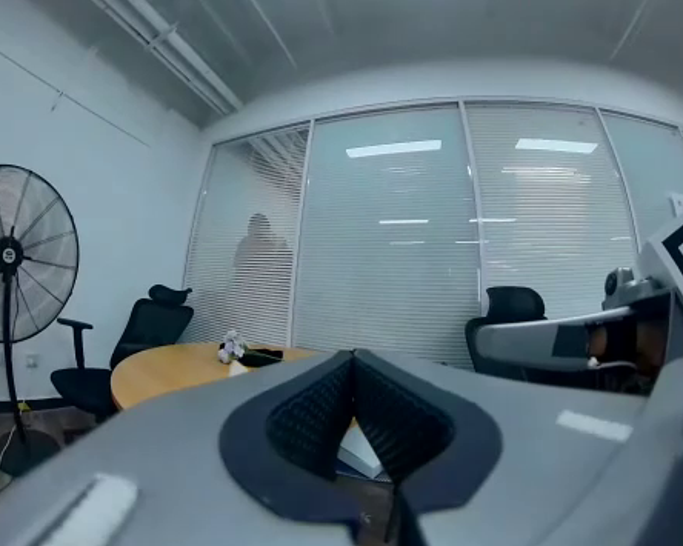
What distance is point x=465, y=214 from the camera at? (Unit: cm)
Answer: That's 120.6 centimeters.
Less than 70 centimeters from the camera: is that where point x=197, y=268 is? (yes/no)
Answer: no
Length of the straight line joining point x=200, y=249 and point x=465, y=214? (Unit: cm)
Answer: About 202.6 centimeters.
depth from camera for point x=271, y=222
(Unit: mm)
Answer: The depth is 1605 millimeters.
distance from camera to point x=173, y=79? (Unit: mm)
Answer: Point x=173, y=79 sits about 1499 millimeters away.
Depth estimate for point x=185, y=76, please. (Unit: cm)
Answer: That's 133.5 centimeters.
